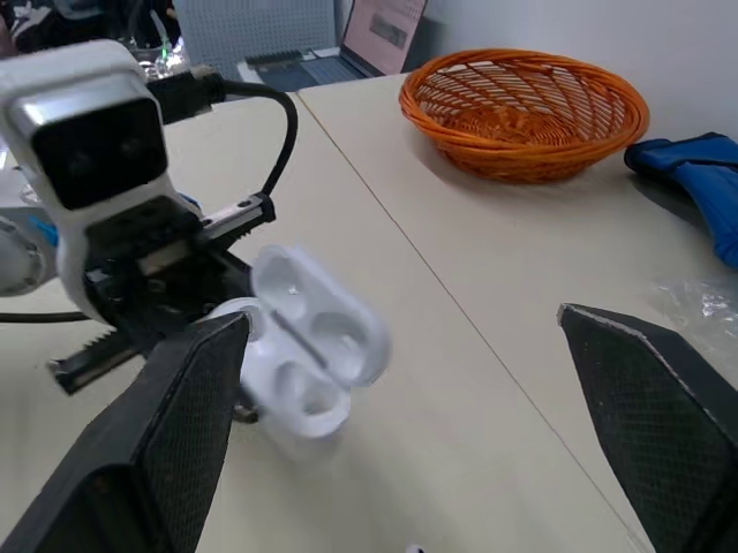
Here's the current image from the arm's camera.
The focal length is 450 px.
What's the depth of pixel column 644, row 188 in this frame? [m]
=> around 0.551 m
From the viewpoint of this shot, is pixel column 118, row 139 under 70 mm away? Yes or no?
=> no
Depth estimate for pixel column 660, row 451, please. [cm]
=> around 6.8 cm
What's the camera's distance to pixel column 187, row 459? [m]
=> around 0.068 m
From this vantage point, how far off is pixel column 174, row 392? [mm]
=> around 66 mm
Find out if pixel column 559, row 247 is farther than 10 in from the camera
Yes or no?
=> yes
